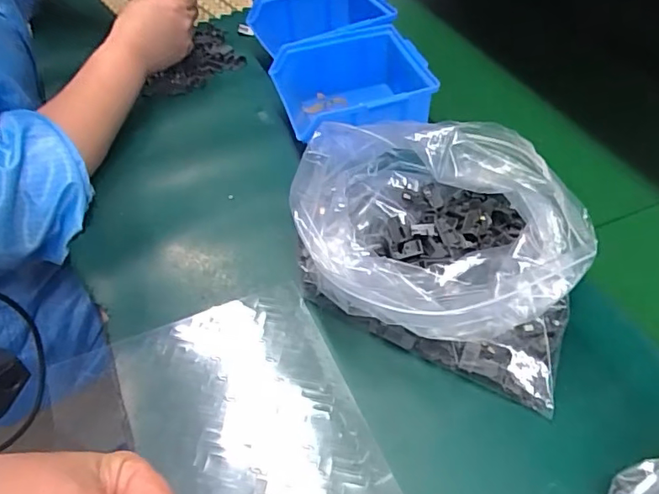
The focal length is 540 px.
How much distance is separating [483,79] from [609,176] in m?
0.192

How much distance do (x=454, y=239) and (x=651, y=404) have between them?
165 millimetres

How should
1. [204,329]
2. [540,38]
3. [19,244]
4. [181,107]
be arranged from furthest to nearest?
[540,38] > [181,107] > [19,244] > [204,329]

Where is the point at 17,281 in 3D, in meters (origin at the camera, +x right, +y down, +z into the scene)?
(-0.328, 0.036, 0.567)

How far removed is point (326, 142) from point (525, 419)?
0.806ft

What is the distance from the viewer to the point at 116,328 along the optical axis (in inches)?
15.49

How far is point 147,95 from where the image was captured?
0.588m

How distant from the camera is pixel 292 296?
40.5 centimetres

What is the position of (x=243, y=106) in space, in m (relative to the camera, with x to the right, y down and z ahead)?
(-0.092, -0.151, 0.578)

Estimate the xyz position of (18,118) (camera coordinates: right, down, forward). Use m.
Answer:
(-0.250, -0.104, 0.435)

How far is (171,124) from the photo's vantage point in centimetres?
54.8

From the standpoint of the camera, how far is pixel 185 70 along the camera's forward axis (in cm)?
60.6

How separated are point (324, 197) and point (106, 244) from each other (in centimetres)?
18.9

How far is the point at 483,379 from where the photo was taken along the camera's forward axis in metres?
0.352

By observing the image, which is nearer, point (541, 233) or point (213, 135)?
point (541, 233)

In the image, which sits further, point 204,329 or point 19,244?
point 19,244

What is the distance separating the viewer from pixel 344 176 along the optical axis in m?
0.410

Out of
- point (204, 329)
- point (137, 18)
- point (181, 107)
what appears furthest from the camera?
point (181, 107)

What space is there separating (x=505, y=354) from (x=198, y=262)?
0.799ft

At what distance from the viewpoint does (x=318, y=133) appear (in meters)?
0.419

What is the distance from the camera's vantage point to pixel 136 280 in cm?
42.2

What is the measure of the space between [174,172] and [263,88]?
0.163 metres
